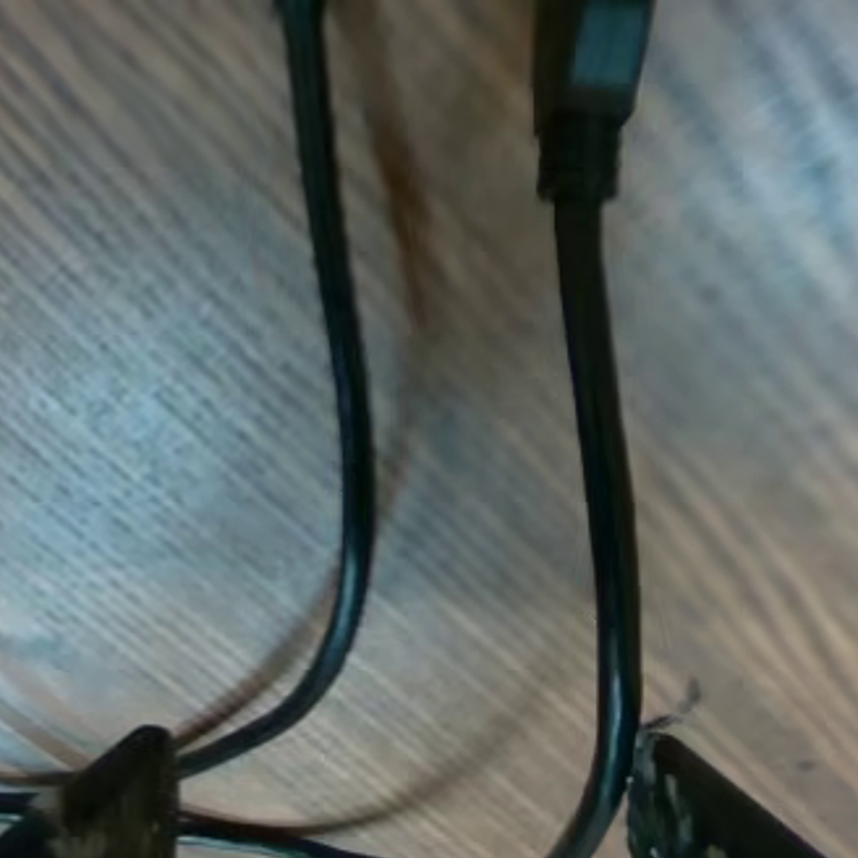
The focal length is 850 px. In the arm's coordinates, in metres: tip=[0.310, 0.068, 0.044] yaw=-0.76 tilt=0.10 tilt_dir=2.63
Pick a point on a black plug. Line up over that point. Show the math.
Black plug: pixel (579, 168)
Going straight down, the gripper lands at: (435, 530)
Offset right in the picture ≈ 0.017 m
Offset up in the picture ≈ 0.059 m
Picture right, in the arm's axes = (cos(yaw), sin(yaw)) = (cos(-0.76), sin(-0.76)) = (0.725, -0.689)
Picture up, in the arm's axes = (-sin(yaw), cos(yaw)) = (0.689, 0.725)
Move = offset right · picture right + offset up · picture up = 0.017 · (0.725, -0.689) + 0.059 · (0.689, 0.725) = (0.053, 0.031) m
Target = tip + move = (0.310, 0.068) + (0.053, 0.031) = (0.363, 0.099) m
Length of the move = √(0.053² + 0.031²) = 0.061 m
Lined up already (within 0.02 m)? 0.061 ≥ 0.02, so no
